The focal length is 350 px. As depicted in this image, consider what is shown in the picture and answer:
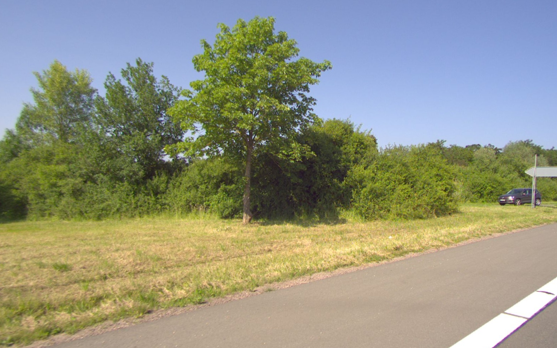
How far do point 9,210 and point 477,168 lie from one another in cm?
5253

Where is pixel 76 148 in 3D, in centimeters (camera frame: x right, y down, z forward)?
(-1560, -187, 2718)

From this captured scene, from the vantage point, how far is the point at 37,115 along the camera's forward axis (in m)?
29.9

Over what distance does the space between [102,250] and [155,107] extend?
669 inches

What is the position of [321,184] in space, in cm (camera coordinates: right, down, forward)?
(222, 54, 1787)

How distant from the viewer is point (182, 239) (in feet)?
38.2

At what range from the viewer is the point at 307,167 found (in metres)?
18.6

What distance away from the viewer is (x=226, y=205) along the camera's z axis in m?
19.3

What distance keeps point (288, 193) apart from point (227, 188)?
415 cm

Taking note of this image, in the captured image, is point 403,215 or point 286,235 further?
point 403,215

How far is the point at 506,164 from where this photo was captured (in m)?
49.0

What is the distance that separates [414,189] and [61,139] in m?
29.2

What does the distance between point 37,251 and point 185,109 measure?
6.22 m

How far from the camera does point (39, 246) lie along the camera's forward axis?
10.9m

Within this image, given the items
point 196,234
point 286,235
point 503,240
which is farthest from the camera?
point 196,234

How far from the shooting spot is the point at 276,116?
13393mm

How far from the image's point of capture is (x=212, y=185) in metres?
20.6

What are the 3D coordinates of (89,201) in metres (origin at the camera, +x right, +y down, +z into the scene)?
(-11.62, 1.62, 21.56)

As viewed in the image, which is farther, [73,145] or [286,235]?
[73,145]

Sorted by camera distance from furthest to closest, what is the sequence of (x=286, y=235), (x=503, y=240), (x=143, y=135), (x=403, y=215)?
(x=143, y=135) > (x=403, y=215) > (x=286, y=235) > (x=503, y=240)

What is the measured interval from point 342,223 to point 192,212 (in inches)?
355

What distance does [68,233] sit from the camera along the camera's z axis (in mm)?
15101

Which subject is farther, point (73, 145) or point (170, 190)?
point (73, 145)
